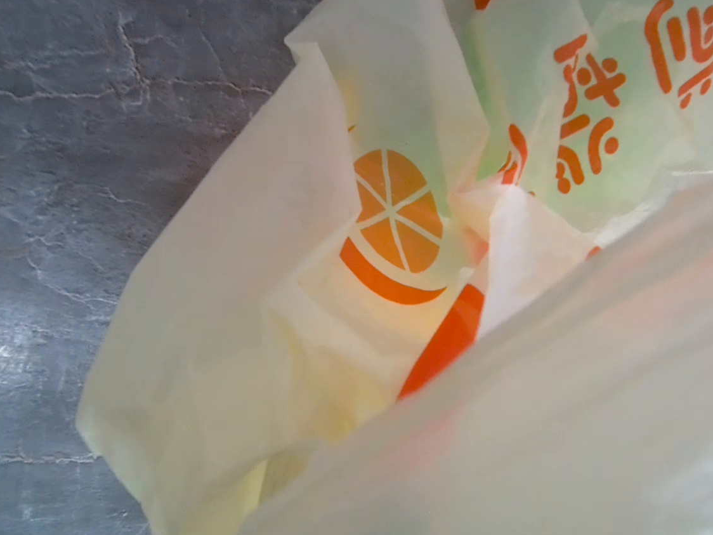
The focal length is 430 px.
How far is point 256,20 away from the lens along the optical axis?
0.136 m

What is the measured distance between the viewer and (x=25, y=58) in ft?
0.386

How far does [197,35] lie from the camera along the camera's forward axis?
0.131m

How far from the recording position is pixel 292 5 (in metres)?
0.138

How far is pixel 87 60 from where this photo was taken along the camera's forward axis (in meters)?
0.123

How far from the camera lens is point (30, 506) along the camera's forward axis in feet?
0.505

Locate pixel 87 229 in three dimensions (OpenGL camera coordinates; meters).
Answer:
(-0.080, 0.011, -0.135)

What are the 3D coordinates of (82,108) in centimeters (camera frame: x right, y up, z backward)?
(-7.5, 4.1, -12.6)

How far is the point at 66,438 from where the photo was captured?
0.498 ft

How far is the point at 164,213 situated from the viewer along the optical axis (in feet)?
0.466

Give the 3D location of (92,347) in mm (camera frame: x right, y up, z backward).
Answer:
(-85, -24, -146)

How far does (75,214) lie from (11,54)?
1.57 inches

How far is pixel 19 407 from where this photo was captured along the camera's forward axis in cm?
14.3
